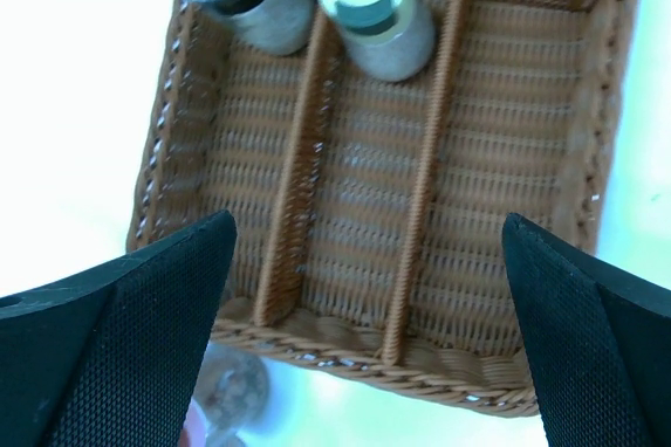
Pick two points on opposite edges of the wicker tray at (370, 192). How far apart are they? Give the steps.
Actual span: about 29.3 cm
Opposite edges: (161, 70), (610, 157)
Span in the image = sqrt((610 - 161)^2 + (157 - 70)^2) = 457 px
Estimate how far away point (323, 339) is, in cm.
29.7
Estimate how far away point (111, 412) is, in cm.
8.4
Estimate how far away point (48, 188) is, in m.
0.39
